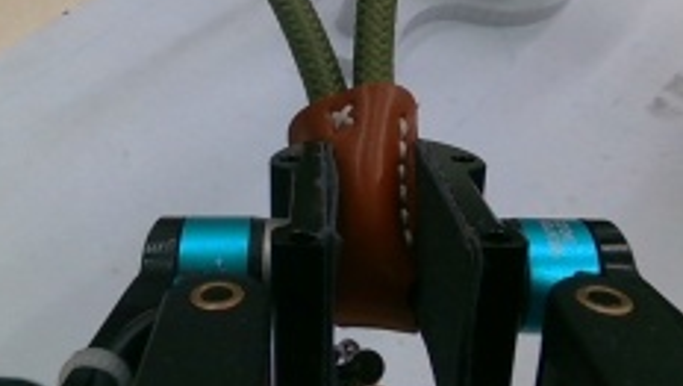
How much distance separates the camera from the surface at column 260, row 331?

That's 0.065 metres.

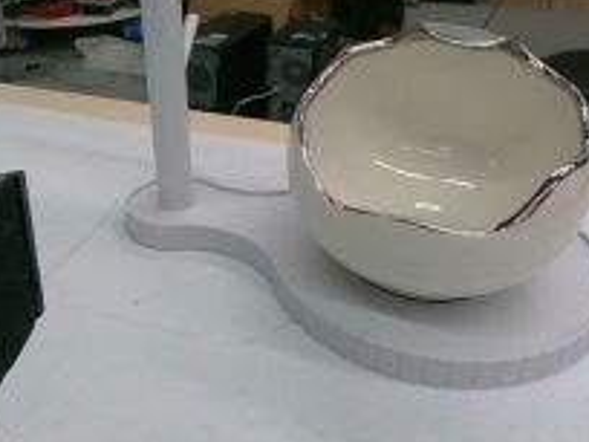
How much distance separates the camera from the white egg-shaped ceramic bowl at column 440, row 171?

That's 0.327 metres.

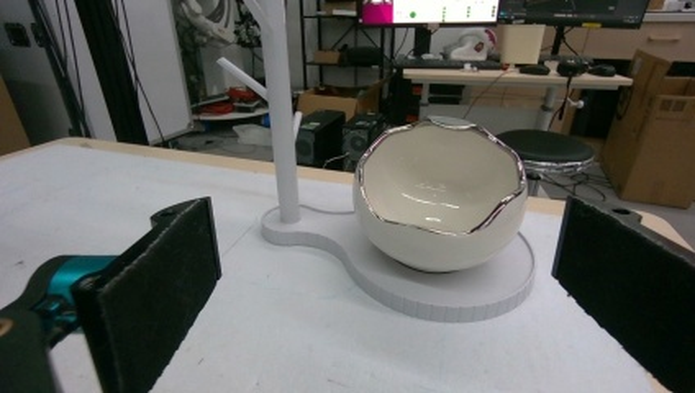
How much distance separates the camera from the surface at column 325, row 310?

That's 0.269 metres.

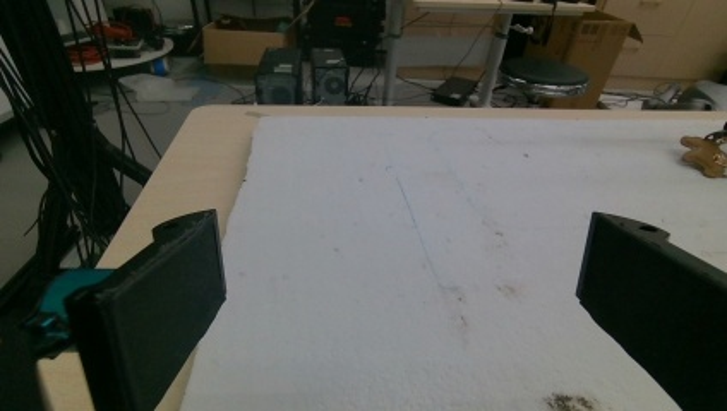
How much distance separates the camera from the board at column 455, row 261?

That's 0.253 metres.

